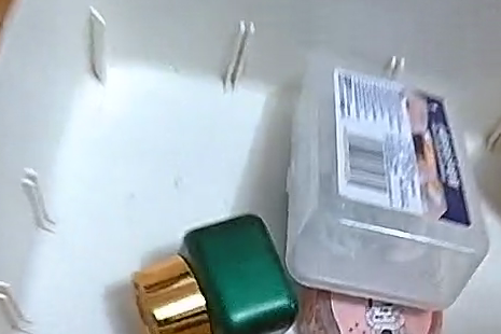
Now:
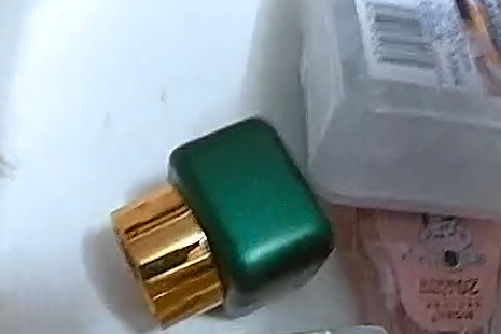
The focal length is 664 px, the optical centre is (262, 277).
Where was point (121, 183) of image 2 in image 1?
[139, 248]
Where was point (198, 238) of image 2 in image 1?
[198, 300]
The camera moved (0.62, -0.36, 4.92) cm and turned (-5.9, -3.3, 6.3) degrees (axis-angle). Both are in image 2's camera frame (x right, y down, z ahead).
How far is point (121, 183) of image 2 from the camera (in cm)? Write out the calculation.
In image 1: (139, 248)
Lens distortion: small
Corrected for the turn = (139, 248) rotated by (5.9, 3.3, -6.3) degrees = (171, 191)
Disparity in x = 171 - 121 = 50 px
Pixels from centre = 171 - 262 = -91 px
Depth = (focal length × move right - pixels from centre × move ahead) / disparity = (664 × 0.62 - (-91) × 4.92) / 50 = (411.68 - (-447.72)) / 50 = 859.4 / 50 = 17.2 cm
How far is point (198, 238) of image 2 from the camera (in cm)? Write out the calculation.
In image 1: (198, 300)
Lens distortion: small
Corrected for the turn = (198, 300) rotated by (5.9, 3.3, -6.3) degrees = (235, 236)
Disparity in x = 235 - 198 = 37 px
Pixels from centre = 235 - 262 = -27 px
Depth = (focal length × move right - pixels from centre × move ahead) / disparity = (664 × 0.62 - (-27) × 4.92) / 37 = (411.68 - (-132.84)) / 37 = 544.52 / 37 = 14.7 cm
